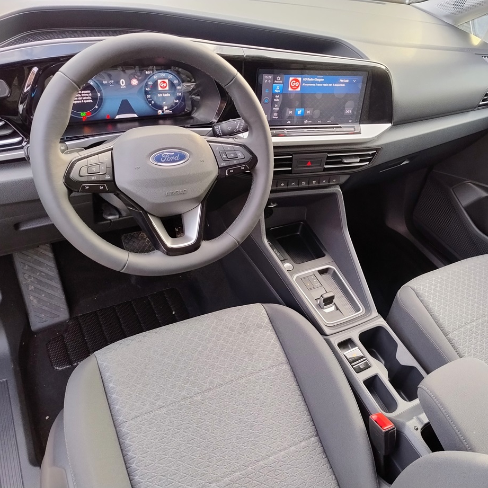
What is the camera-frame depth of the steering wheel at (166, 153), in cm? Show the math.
Opposite edges: (30, 154), (273, 154)
Actual size across the line of sight ≈ 39.3 cm
Size in pixels = 273 - 30 = 243 px
Focal length ≈ 450 px
Depth = focal length * actual size / size in pixels = 450 * 39.3 / 243 = 72.8 cm
